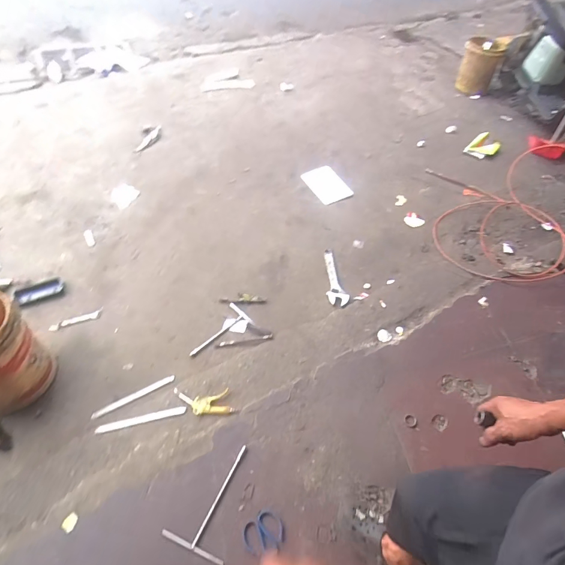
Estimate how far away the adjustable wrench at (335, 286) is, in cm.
177.1
